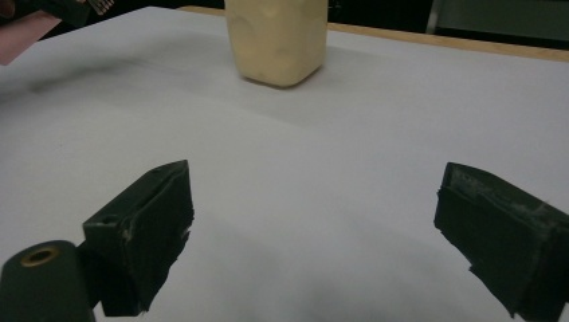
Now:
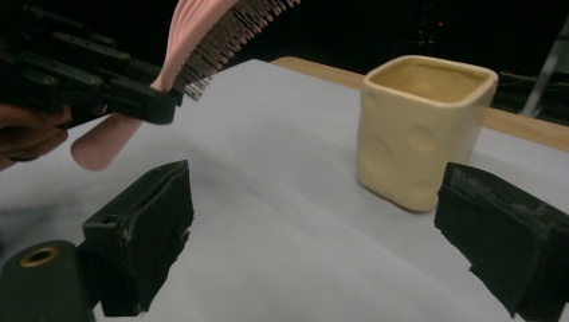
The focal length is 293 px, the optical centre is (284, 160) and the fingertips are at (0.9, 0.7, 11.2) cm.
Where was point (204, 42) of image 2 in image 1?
out of view
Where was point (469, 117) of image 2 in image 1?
out of view
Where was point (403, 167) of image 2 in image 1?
[263, 39]
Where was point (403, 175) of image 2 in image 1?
[265, 48]
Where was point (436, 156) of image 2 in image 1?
[282, 16]
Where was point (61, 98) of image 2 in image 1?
out of view
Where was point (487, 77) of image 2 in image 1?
out of view
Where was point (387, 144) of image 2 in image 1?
[247, 20]
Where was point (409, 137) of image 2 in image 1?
[261, 6]
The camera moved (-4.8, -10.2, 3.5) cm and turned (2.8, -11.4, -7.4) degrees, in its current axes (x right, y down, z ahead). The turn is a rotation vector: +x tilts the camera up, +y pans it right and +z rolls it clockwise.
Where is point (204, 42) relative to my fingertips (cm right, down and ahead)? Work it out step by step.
In image 1: out of view, so can't triangulate
Depth by eye ≈ 18.1 cm
Right of the camera = (x − centre x) × depth / focal length = (204 − 284) × 18.1 / 293 = -4.9 cm
Down from the camera = (y − centre y) × depth / focal length = (42 − 160) × 18.1 / 293 = -7.3 cm
Offset = (right, down, depth) − fingertips = (-4.9, -7.3, 18.1) − (0.9, 0.7, 11.2) = (-5.8, -8.0, 6.9) cm
Between the fingers? no
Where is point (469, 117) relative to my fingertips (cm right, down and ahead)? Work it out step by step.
In image 1: out of view, so can't triangulate
Depth by eye ≈ 20.4 cm
Right of the camera = (x − centre x) × depth / focal length = (469 − 284) × 20.4 / 293 = 12.9 cm
Down from the camera = (y − centre y) × depth / focal length = (117 − 160) × 20.4 / 293 = -3.0 cm
Offset = (right, down, depth) − fingertips = (12.9, -3.0, 20.4) − (0.9, 0.7, 11.2) = (12.0, -3.7, 9.2) cm
Between the fingers? no
